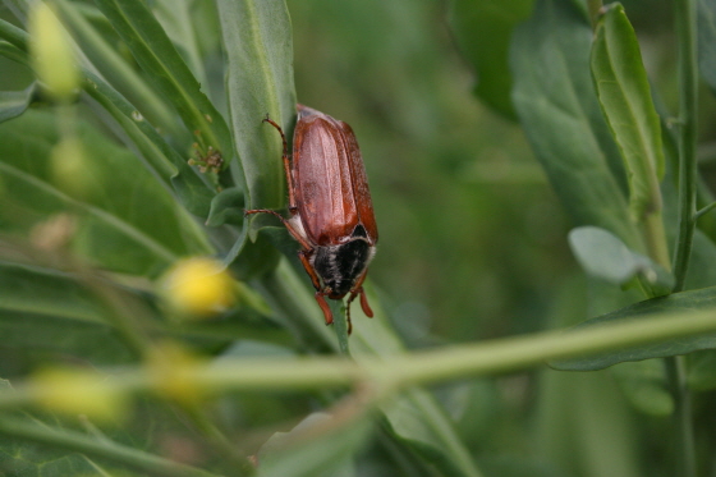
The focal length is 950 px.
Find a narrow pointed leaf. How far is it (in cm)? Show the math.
Location: (615, 260)
Edges: (569, 237), (673, 285)
Apparent span = sqrt((673 - 569)**2 + (285 - 237)**2) = 115 px
Actual span ~ 1.5 cm
Depth = focal length * actual span / apparent span = 950 * 1.5 / 115 = 12.4 cm
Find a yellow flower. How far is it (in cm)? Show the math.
Location: (78, 394)
Edges: (32, 381), (125, 406)
Apparent span = sqrt((125 - 32)**2 + (406 - 381)**2) = 96 px
Actual span ~ 1.1 cm
Depth = focal length * actual span / apparent span = 950 * 1.1 / 96 = 10.9 cm
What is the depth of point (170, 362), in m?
0.105
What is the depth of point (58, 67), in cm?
11.6
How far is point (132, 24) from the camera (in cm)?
15.8
